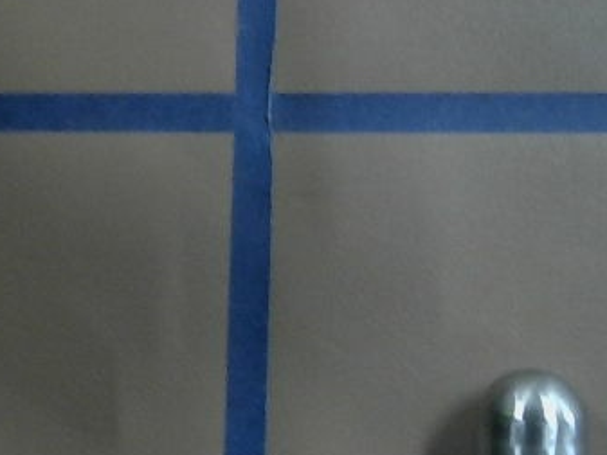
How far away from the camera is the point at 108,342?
0.689 feet

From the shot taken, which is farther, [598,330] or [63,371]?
[63,371]

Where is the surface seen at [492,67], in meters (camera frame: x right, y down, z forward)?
(0.045, -0.038, 0.196)

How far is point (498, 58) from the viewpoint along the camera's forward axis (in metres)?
0.20

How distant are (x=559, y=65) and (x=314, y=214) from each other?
69 millimetres

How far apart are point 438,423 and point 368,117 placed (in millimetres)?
74

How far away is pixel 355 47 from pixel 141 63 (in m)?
0.05

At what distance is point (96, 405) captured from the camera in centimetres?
21.0

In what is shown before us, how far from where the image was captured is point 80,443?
0.692 ft

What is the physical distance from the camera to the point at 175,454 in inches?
8.15

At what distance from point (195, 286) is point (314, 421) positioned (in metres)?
0.04

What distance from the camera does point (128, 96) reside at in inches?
8.27

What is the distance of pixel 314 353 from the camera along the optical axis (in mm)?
202

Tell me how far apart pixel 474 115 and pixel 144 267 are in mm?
87

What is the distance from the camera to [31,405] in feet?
0.70

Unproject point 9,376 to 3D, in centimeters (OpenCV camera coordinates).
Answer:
(-6.9, 3.5, 21.4)

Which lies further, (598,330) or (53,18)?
(53,18)

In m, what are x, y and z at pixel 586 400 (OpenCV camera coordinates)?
(0.065, 0.040, 0.192)

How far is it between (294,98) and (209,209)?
1.33 inches

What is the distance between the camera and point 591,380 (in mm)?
191
